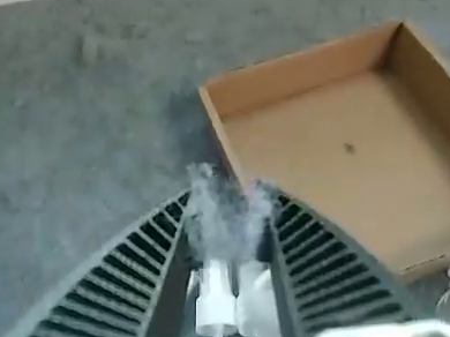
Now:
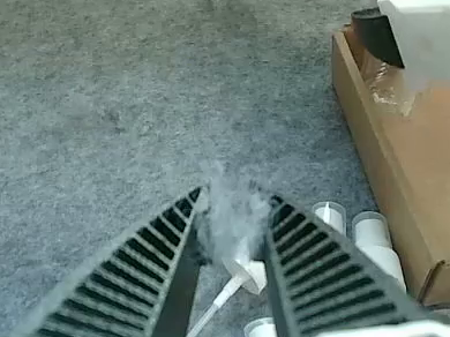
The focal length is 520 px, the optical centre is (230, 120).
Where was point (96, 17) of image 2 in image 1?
out of view
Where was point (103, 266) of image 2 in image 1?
on the gripper
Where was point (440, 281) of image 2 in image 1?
hidden
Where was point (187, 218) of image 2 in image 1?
on the gripper
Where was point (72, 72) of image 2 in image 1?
out of view
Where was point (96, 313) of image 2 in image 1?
on the gripper
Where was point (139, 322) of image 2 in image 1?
on the gripper
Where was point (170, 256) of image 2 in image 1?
on the gripper
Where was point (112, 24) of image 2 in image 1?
out of view
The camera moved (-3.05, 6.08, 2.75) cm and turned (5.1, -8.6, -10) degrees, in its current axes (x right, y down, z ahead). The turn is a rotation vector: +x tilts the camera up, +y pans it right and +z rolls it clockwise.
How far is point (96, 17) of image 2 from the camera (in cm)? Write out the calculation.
In image 1: out of view, so can't triangulate
Estimated depth ≈ 39.4 cm
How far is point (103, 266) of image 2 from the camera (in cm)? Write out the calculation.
In image 1: it moves with the camera, so can't triangulate
Estimated depth ≈ 10.0 cm
